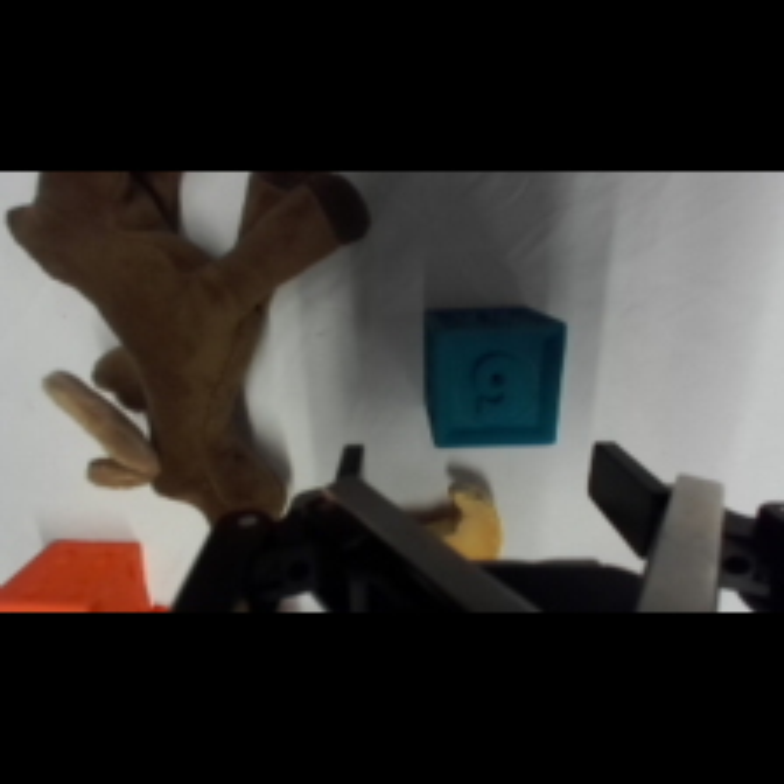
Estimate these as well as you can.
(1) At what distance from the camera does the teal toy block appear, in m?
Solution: The teal toy block is at a depth of 0.186 m.
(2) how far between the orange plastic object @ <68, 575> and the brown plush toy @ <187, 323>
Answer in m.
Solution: From the orange plastic object @ <68, 575> to the brown plush toy @ <187, 323> it is 0.180 m.
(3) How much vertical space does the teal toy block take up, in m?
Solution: As it sits, the teal toy block is 0.050 m tall.
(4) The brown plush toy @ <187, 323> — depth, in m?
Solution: The range from the camera to the brown plush toy @ <187, 323> is 0.174 m.
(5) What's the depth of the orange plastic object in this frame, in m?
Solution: The estimated depth of the orange plastic object from the camera is 0.242 m.
